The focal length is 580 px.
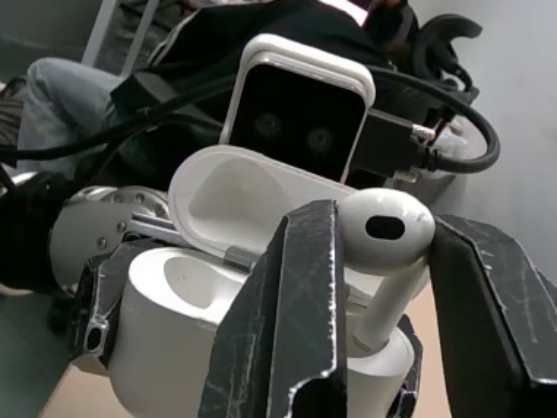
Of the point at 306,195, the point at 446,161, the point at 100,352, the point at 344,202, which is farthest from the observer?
the point at 446,161

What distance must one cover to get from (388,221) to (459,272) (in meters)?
0.018

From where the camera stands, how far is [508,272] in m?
0.070

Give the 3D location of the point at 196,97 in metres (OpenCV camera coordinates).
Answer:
(-0.040, -0.056, 0.290)

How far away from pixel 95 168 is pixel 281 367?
25.2 centimetres

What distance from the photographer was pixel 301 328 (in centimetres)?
6.4

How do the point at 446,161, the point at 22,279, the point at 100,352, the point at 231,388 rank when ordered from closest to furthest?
the point at 231,388 < the point at 100,352 < the point at 446,161 < the point at 22,279

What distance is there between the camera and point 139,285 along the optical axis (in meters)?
0.125

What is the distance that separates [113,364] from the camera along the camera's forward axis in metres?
0.131

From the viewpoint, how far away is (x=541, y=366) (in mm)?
59

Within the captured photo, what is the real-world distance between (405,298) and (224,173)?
7.0 centimetres

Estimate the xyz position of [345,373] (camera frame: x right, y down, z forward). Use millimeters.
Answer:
(7, 17, 61)

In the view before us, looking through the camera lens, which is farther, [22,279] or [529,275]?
[22,279]

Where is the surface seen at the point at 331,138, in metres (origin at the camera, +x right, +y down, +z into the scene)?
(0.017, -0.023, 0.182)

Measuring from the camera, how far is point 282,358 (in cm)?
6.1

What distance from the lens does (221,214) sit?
164 mm

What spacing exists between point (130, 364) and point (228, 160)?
0.197ft

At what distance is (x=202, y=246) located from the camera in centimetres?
16.1

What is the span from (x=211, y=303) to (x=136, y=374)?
0.090ft

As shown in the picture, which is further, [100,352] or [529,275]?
[100,352]

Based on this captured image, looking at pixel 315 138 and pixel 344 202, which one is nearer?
pixel 344 202

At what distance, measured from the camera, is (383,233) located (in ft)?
0.310

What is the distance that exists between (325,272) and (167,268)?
7.9 cm
